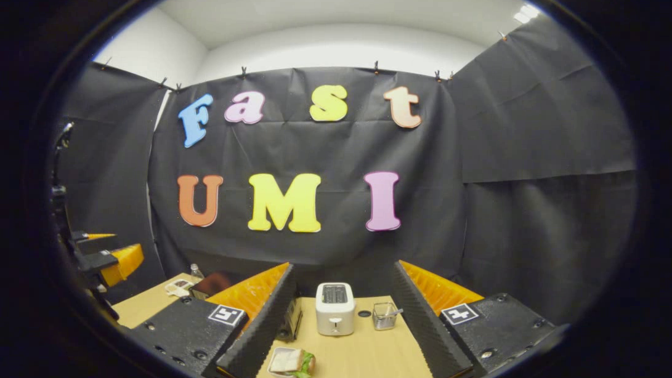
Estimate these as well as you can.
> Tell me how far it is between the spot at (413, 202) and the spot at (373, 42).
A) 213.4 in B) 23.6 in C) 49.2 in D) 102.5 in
C)
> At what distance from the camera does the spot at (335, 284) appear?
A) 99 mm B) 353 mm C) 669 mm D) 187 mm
C)
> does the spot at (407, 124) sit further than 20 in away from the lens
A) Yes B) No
A)
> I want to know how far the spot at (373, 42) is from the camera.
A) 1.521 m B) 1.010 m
B)
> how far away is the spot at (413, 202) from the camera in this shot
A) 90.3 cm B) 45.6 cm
A)
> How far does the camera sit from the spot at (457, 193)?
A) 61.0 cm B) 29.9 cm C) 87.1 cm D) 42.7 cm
C)
